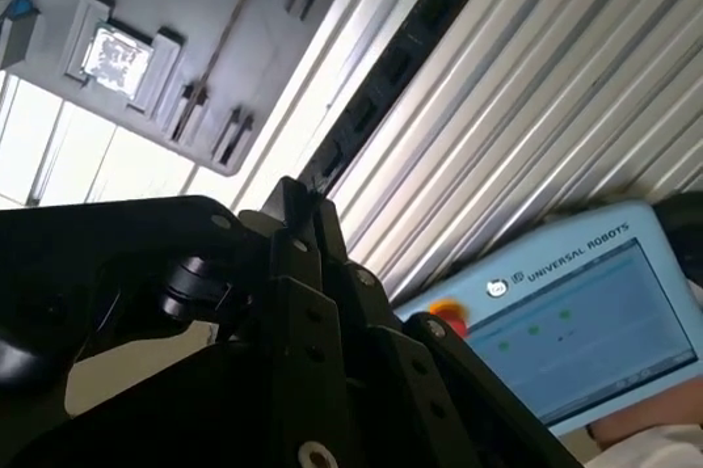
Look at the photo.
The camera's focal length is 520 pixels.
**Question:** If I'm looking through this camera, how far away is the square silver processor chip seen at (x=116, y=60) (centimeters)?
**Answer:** 32.8

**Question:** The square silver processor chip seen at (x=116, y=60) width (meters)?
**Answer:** 0.037

